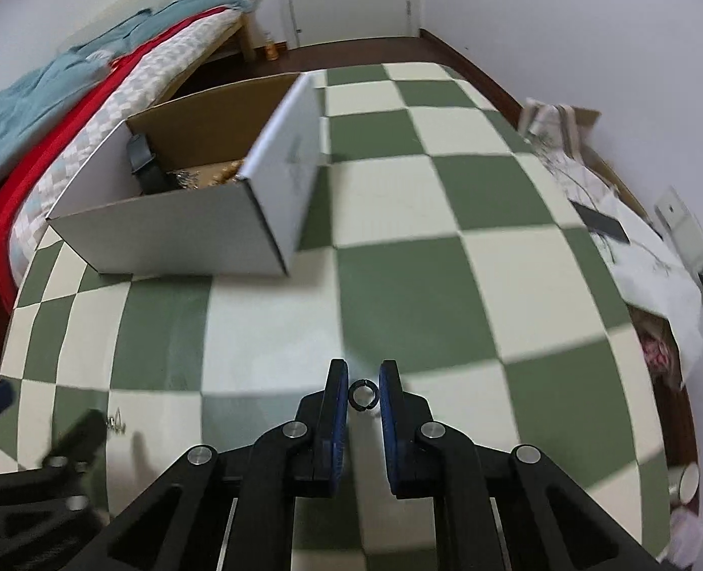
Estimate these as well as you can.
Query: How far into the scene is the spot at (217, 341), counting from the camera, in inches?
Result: 6
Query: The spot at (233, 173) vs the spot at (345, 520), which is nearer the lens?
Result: spot at (345, 520)
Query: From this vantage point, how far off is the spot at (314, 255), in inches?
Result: 7
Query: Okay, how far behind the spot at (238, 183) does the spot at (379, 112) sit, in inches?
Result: 6
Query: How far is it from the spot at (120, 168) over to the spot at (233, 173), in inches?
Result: 4
